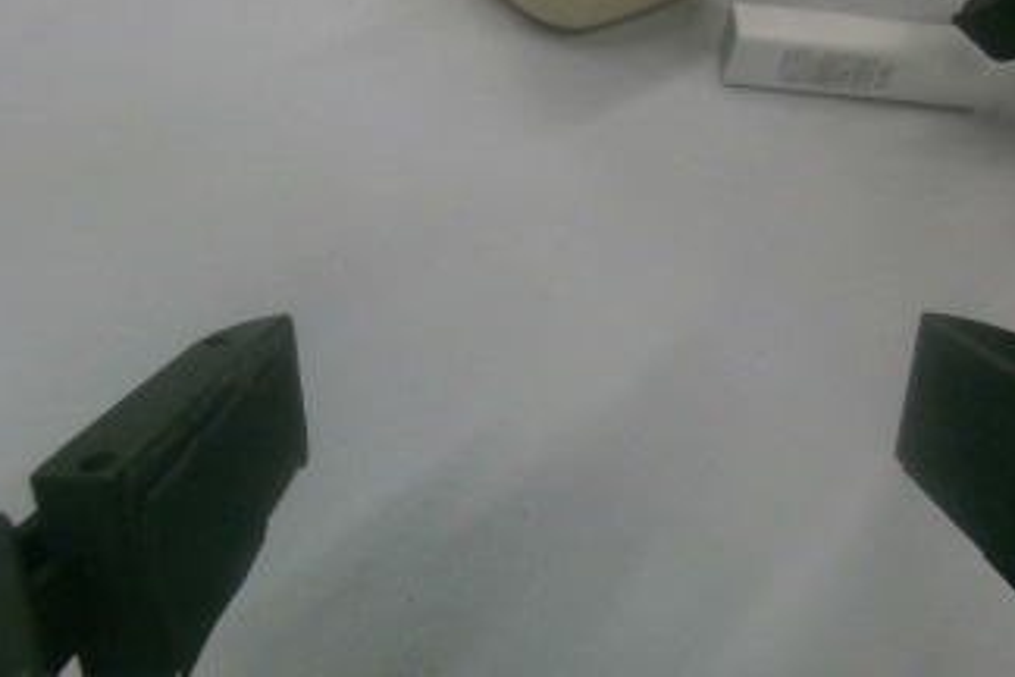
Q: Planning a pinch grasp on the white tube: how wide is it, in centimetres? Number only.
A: 2.3
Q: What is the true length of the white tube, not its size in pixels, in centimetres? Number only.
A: 9.1
